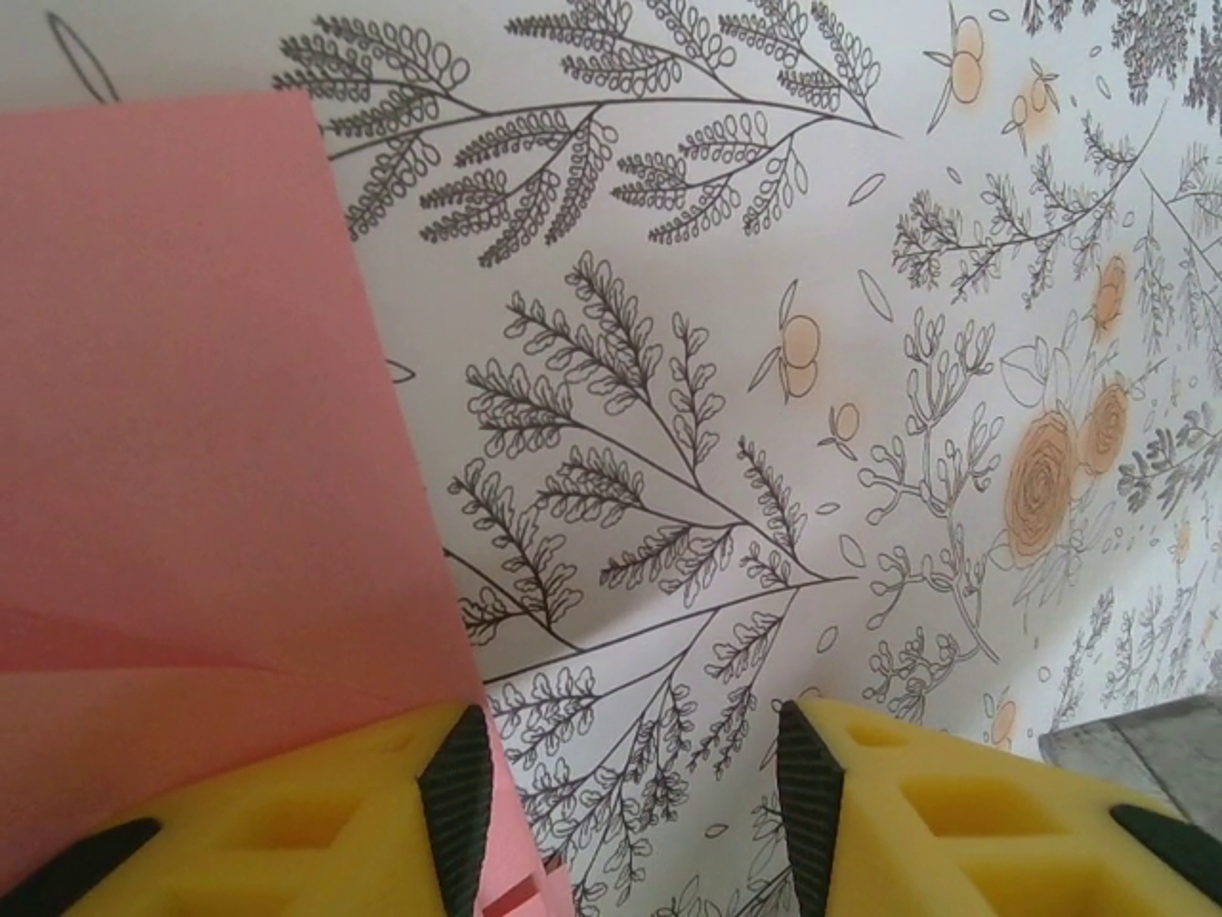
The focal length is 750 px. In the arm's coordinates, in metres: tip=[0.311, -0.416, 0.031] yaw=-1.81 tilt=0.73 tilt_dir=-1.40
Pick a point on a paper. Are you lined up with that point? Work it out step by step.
Paper: at (212, 383)
Going straight down, the gripper lands at: (569, 692)
Offset right in the image: about -0.040 m
Offset up in the image: about 0.046 m
Image right, in the arm's axes = (cos(yaw), sin(yaw)) = (cos(-1.81), sin(-1.81)) = (-0.237, -0.972)
Image up, in the arm's axes = (-sin(yaw), cos(yaw)) = (0.972, -0.237)
Move = offset right * image right + offset up * image up = -0.040 * (-0.237, -0.972) + 0.046 * (0.972, -0.237) = (0.054, 0.028) m
New position = tip + move = (0.311, -0.416) + (0.054, 0.028) = (0.365, -0.388) m
Length of the move = sqrt(0.054^2 + 0.028^2) = 0.061 m
Lined up (within 0.02 m)? 0.061 >= 0.02, so no
